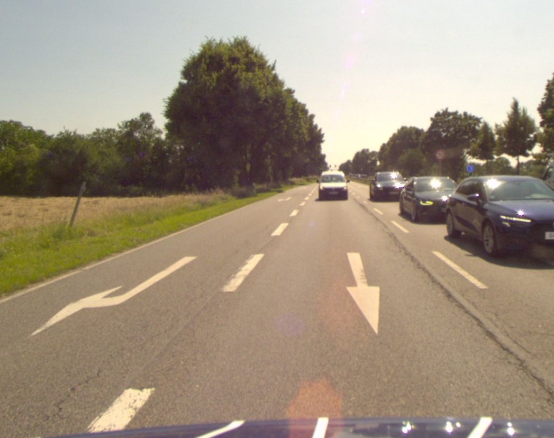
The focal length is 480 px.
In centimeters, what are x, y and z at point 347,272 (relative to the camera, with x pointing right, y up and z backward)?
(123, -89, -813)

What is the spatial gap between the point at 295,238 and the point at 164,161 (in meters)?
55.2

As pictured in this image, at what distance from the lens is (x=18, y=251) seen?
11.3 meters

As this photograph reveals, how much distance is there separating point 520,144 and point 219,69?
114 feet

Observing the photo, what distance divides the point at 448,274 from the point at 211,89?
3231cm

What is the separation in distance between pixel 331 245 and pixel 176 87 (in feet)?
113

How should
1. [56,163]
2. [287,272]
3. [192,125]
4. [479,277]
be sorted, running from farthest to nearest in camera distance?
[56,163] > [192,125] > [287,272] > [479,277]

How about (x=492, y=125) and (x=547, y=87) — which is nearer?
(x=547, y=87)

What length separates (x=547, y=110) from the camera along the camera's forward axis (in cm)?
3301

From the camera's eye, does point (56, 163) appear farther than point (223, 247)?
Yes

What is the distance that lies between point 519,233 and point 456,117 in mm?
68304

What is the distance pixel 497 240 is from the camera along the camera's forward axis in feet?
25.8

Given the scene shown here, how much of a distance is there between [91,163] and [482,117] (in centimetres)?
5541

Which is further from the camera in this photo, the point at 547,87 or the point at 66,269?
the point at 547,87

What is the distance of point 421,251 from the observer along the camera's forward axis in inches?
390

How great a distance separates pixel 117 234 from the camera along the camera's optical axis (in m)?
15.2

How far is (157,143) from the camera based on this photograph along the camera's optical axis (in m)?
68.5

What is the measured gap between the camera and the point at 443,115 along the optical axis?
71.3m

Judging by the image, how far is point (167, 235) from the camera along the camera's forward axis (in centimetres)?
1390

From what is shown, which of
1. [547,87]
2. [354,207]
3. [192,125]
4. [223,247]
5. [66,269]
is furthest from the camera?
[192,125]

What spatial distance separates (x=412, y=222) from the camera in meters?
15.2

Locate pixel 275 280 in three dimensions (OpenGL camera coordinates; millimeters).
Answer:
(32, -964, -7884)

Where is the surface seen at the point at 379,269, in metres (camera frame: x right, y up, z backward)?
(1.83, -0.86, -8.33)
